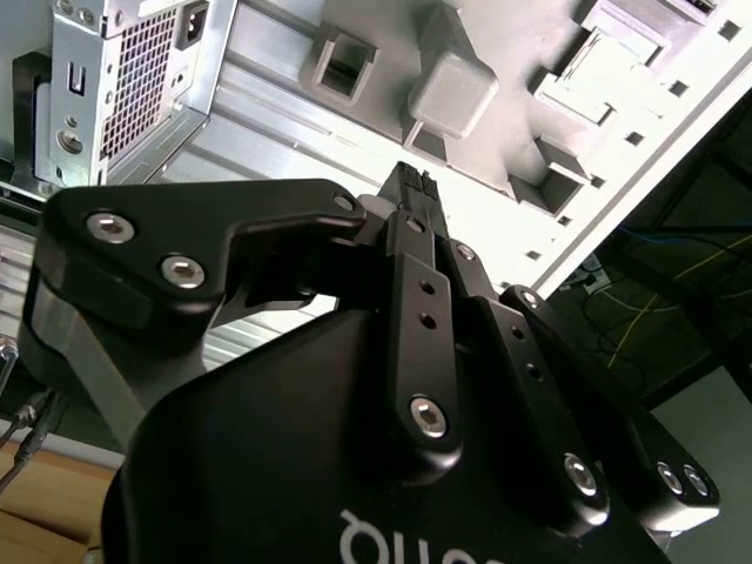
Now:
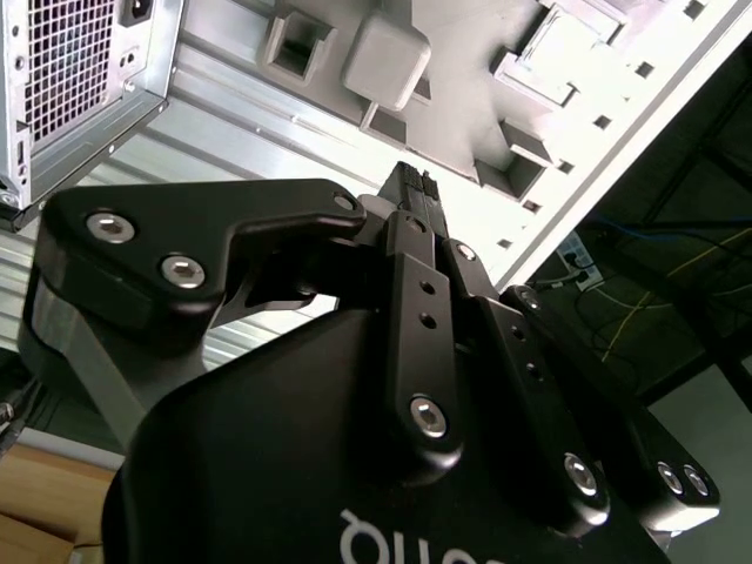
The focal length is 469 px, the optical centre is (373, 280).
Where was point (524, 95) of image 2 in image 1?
[561, 113]
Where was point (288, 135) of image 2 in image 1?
[324, 150]
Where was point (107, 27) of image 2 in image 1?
[166, 52]
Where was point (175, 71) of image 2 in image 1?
[219, 88]
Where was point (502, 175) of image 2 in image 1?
[535, 190]
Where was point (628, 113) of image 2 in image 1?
[660, 130]
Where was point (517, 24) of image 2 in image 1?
[557, 45]
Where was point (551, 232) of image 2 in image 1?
[580, 244]
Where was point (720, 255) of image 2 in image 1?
[727, 259]
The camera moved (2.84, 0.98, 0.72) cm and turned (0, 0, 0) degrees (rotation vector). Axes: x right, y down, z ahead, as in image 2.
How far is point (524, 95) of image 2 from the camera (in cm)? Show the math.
In image 1: (561, 113)
Lens distortion: small
Corrected for the turn = (561, 113) rotated by (0, 0, 0) degrees = (561, 113)
Parallax in x = 561 - 524 = 37 px
Pixels from centre = 561 - 373 = 188 px
Depth = (focal length * move right - pixels from centre * move ahead) / parallax = (469 * 2.84 - 188 * 0.72) / 37 = (1331.96 - 135.36) / 37 = 1196.6 / 37 = 32.3 cm
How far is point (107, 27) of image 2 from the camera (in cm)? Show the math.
In image 1: (166, 52)
Lens distortion: small
Corrected for the turn = (166, 52) rotated by (0, 0, 0) degrees = (166, 52)
Parallax in x = 166 - 107 = 59 px
Pixels from centre = 166 - 373 = -207 px
Depth = (focal length * move right - pixels from centre * move ahead) / parallax = (469 * 2.84 - (-207) * 0.72) / 59 = (1331.96 - (-149.04)) / 59 = 1481 / 59 = 25.1 cm
